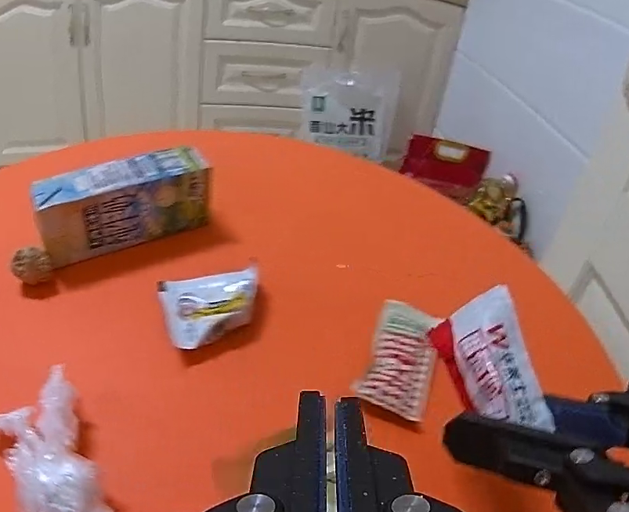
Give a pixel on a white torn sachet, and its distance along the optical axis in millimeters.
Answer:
(211, 302), 289 millimeters

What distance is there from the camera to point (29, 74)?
150.9cm

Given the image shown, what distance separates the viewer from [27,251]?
290 mm

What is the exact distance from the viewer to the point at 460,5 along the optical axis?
1475mm

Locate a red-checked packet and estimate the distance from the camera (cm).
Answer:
(399, 361), 28.2 cm

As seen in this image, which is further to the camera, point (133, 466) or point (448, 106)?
point (448, 106)

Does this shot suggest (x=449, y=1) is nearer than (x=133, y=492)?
No

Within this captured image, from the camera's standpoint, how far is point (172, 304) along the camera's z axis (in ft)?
0.948

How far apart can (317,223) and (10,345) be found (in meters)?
0.243

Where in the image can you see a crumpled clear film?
(49, 466)

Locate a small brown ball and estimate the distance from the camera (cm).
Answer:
(32, 265), 29.0 cm

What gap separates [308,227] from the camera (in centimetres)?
38.6

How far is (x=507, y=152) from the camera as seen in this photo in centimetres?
128.8

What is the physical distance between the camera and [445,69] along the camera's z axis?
1.616 meters

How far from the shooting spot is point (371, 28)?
5.020ft

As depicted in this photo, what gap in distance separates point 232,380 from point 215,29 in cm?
152.5

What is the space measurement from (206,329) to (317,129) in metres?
1.464

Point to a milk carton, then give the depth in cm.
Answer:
(124, 212), 32.4 cm

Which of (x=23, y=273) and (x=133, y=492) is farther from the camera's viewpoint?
(x=23, y=273)

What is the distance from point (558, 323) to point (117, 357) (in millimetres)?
300

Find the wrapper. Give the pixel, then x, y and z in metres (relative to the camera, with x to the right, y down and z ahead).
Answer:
(491, 357), at (0.064, 0.036, 0.170)

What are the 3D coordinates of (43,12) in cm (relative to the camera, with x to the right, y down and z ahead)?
(-93.6, -84.7, 138.3)

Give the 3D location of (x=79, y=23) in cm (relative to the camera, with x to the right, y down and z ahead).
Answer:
(-80.5, -80.1, 143.5)
